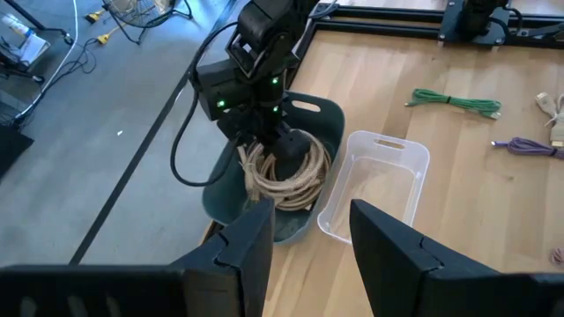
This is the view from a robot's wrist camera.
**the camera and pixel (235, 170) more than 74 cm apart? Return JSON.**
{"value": false}

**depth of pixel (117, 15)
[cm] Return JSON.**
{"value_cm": 238.6}

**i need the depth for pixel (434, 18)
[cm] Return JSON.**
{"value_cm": 67.7}

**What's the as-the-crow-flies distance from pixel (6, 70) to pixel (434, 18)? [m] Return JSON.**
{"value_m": 3.583}

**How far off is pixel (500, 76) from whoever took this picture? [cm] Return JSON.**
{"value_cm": 58.4}

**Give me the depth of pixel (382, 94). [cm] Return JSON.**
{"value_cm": 63.5}

